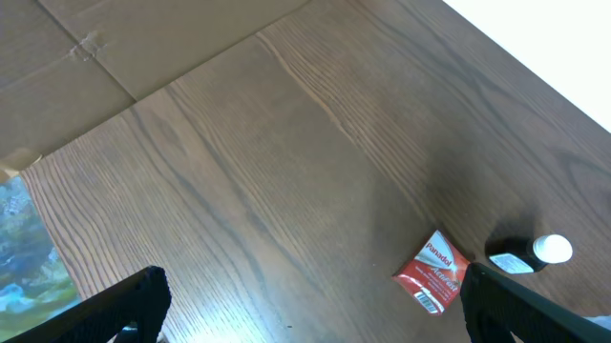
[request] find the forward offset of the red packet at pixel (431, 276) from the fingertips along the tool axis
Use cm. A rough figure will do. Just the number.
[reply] 23
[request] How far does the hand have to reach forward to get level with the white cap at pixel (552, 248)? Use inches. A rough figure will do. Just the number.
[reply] 8
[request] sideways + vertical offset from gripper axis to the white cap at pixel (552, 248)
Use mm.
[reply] right by 270; down by 152
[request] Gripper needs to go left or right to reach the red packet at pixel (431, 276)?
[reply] right
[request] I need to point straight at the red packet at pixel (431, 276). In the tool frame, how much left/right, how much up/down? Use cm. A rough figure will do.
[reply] right by 16; down by 22
